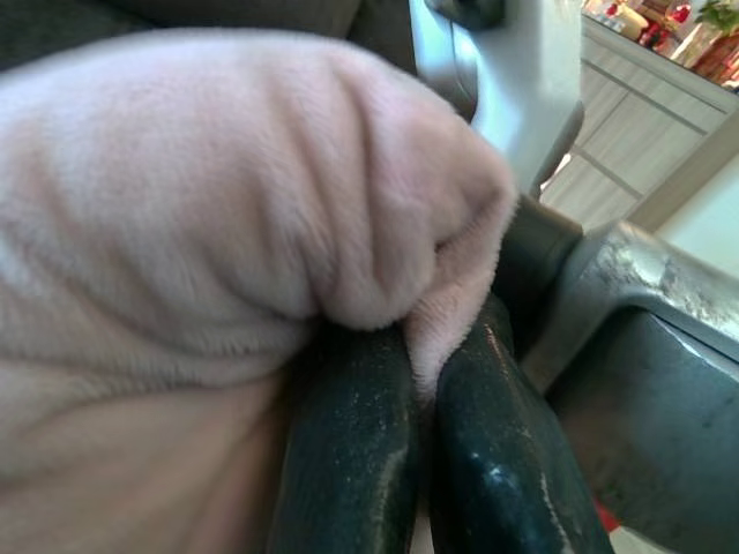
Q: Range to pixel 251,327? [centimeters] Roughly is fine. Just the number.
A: 6
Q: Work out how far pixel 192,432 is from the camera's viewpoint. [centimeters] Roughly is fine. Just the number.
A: 7
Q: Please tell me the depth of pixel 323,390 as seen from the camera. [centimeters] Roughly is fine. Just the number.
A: 6
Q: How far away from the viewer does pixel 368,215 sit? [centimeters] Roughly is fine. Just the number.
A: 6
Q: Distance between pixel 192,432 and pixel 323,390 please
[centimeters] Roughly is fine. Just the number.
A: 2
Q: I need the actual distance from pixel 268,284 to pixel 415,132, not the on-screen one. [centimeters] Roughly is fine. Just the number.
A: 3
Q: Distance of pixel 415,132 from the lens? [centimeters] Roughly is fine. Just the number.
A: 6
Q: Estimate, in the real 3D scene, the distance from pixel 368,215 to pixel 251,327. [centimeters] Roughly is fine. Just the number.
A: 2
